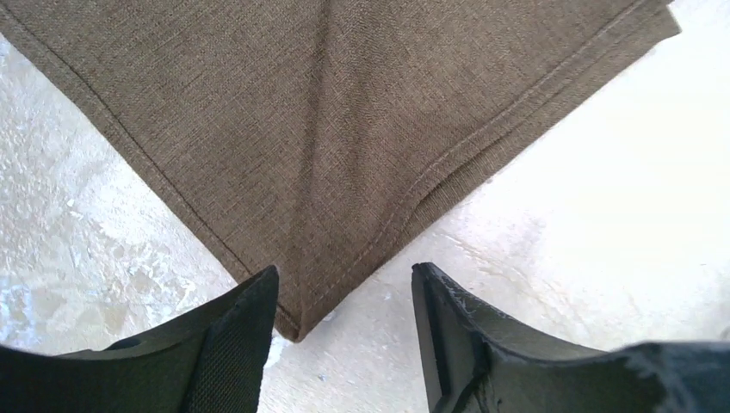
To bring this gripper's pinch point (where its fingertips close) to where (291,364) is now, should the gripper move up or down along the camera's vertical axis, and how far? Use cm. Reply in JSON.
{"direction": "down", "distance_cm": 5.4}

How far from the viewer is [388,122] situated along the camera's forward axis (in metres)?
0.178

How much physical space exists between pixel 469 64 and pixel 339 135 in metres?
0.072

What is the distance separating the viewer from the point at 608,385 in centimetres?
4.0

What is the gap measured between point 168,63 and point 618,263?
0.254 meters

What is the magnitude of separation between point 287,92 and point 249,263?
0.271ft

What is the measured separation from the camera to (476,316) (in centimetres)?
9.6

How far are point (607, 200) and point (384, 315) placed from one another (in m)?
0.138

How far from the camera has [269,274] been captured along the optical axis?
0.455ft

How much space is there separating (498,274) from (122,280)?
0.186 meters

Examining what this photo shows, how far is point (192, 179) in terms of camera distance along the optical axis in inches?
6.62

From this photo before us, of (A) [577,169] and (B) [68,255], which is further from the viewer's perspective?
(A) [577,169]

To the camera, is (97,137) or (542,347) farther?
(97,137)

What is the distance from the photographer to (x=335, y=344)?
0.190 metres

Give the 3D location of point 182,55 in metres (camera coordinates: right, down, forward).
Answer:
(-0.082, -0.068, 0.160)

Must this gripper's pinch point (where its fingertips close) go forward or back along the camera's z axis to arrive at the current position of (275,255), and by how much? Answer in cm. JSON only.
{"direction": "forward", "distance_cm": 3.1}

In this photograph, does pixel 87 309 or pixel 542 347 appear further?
pixel 87 309

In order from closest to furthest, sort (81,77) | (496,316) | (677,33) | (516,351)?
(516,351) → (496,316) → (81,77) → (677,33)

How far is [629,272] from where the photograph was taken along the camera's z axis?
212 millimetres

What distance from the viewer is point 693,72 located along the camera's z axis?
200 mm

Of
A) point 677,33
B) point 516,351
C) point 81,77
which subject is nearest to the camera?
point 516,351

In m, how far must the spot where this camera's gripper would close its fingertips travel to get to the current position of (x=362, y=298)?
0.046

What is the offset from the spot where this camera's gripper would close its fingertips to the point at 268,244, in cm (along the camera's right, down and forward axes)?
(-4.1, -0.8, 2.9)

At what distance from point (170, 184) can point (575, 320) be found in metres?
0.226

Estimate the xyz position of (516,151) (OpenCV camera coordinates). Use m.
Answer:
(0.073, -0.029, 0.185)

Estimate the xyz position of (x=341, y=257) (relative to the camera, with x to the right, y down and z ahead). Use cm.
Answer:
(-1.4, 2.3, 18.3)

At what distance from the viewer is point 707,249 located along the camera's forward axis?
0.716 ft
